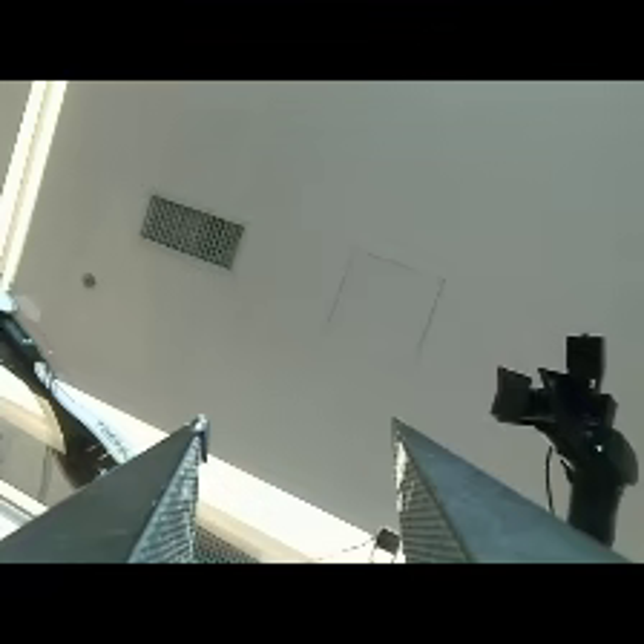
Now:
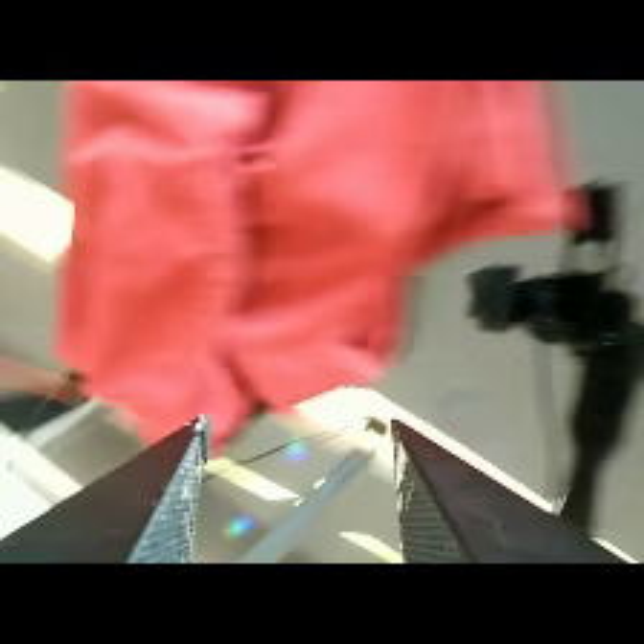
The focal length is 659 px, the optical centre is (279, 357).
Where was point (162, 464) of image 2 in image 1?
on the gripper
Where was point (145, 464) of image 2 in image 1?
on the gripper
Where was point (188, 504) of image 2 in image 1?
on the gripper
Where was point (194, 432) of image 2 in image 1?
on the gripper
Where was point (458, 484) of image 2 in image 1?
on the gripper
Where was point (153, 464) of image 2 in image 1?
on the gripper
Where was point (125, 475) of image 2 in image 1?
on the gripper
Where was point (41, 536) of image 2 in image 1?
on the gripper
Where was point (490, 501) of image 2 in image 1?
on the gripper
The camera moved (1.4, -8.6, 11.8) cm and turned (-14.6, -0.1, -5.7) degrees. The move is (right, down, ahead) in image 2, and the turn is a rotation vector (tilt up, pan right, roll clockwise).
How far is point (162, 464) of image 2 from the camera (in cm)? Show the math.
Match in image 1: it moves with the camera, so can't triangulate
Depth by eye ≈ 13.7 cm
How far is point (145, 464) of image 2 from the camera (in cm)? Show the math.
Match in image 1: it moves with the camera, so can't triangulate
Depth by eye ≈ 13.7 cm
